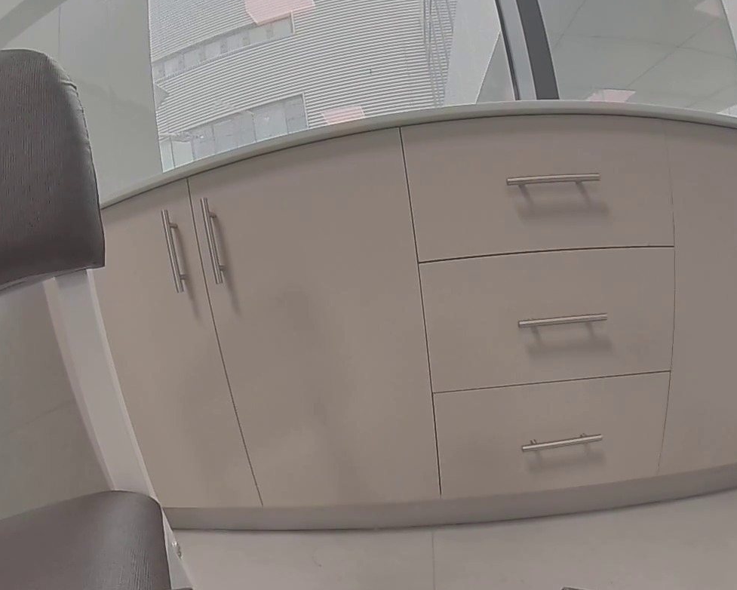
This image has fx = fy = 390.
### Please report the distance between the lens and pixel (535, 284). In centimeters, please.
About 62.1 centimeters.

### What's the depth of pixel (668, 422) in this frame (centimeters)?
That's 60.4 centimeters.

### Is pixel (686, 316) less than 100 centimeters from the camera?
Yes.

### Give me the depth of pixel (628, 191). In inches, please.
I'd say 23.1 inches.

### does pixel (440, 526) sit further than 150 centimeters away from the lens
No.

